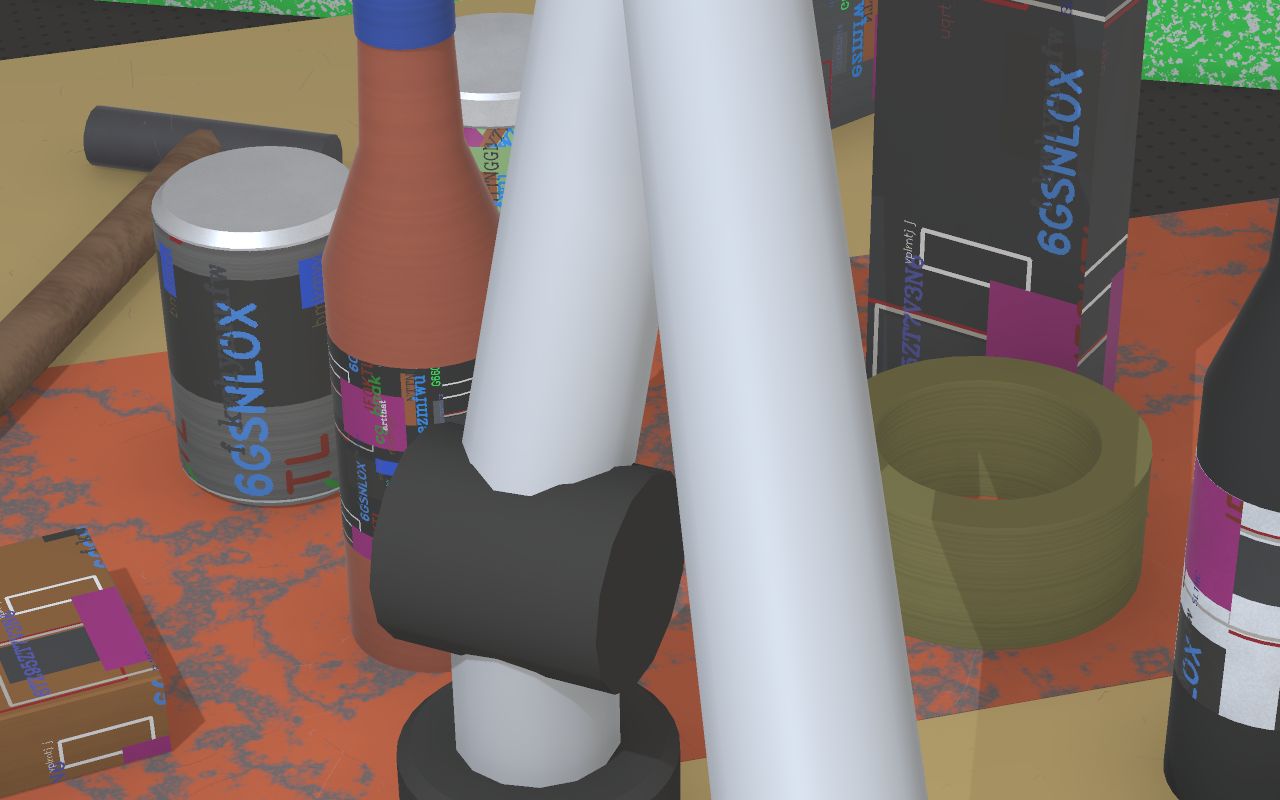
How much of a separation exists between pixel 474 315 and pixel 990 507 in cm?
18.3

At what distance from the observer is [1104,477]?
927 mm

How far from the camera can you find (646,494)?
2.552ft

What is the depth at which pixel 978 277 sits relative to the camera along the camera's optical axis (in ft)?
3.34

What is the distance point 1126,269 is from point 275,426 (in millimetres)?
369

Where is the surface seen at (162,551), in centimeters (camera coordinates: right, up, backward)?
(-16.6, -5.3, -98.2)

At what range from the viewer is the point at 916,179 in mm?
1013

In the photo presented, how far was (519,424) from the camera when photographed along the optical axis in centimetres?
77.5

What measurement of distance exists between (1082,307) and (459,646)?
309 millimetres

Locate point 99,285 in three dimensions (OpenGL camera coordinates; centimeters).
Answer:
(-21.3, 4.5, -111.0)

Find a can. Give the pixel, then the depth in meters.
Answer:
[250, 320], 0.962 meters

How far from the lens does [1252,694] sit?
82.1 centimetres

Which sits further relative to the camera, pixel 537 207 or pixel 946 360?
pixel 946 360

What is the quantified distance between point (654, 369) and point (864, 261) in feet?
0.40

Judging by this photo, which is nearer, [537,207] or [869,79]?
[537,207]

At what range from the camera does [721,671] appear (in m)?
0.64

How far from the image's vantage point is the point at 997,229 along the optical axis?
1.00m

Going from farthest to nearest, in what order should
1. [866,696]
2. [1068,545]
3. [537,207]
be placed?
[1068,545]
[537,207]
[866,696]
